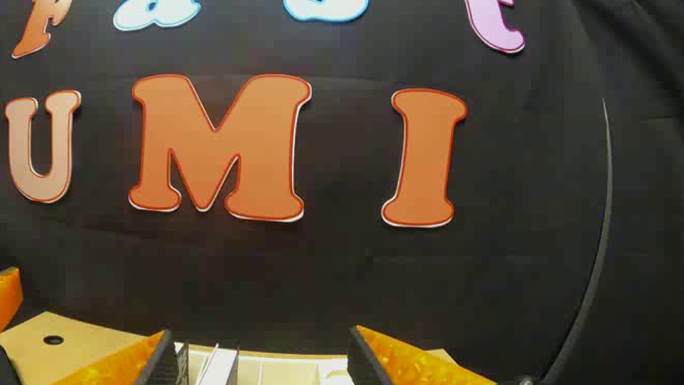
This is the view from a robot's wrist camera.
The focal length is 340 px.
Comparing how far the spot at pixel (96, 159) and the spot at pixel (336, 335) are from the camera, the nearer is the spot at pixel (96, 159).
Relative to the camera, the spot at pixel (253, 37) sits at a depth of 0.58 meters.
The range from the camera to the spot at pixel (500, 152) is 0.66 meters.
From the lens, the spot at pixel (125, 143) is about 0.57 meters away.
The distance between the lens and the spot at pixel (518, 73) is 0.65 meters.
The distance from the camera to the spot at pixel (120, 145) is 0.57 meters.
